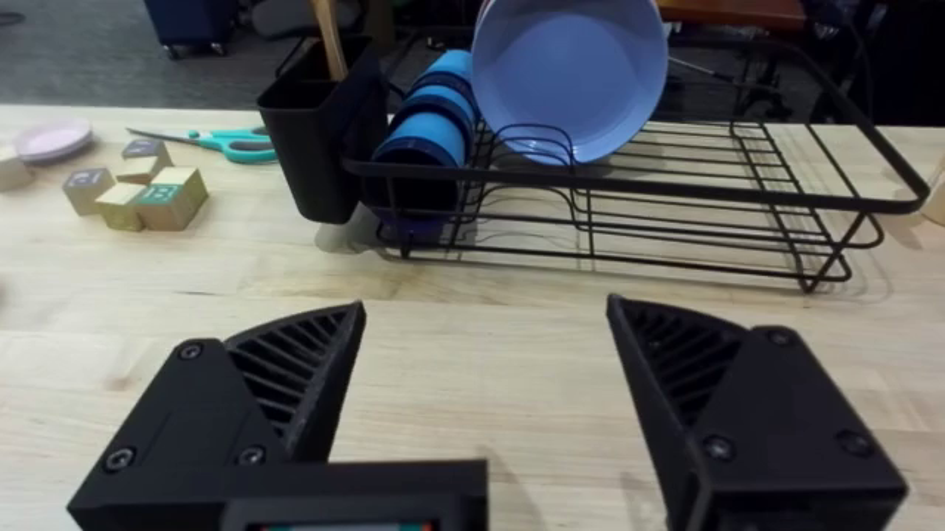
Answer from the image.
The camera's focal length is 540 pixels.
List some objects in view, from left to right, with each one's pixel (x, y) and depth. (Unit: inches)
- wooden letter block: [14, 174]; 20.5 in
- pink plate: [62, 137]; 23.1 in
- wooden letter block: [83, 188]; 18.7 in
- wooden letter block: [117, 205]; 17.9 in
- wooden letter block: [133, 170]; 19.4 in
- wooden letter block: [139, 148]; 20.7 in
- wooden letter block: [161, 207]; 18.0 in
- wooden letter block: [191, 180]; 19.2 in
- teal scissors: [250, 145]; 22.7 in
- black utensil holder: [313, 121]; 14.2 in
- wooden utensil: [335, 50]; 18.2 in
- blue cup: [420, 137]; 15.9 in
- blue plate: [557, 81]; 20.0 in
- black wire dish rack: [709, 186]; 13.9 in

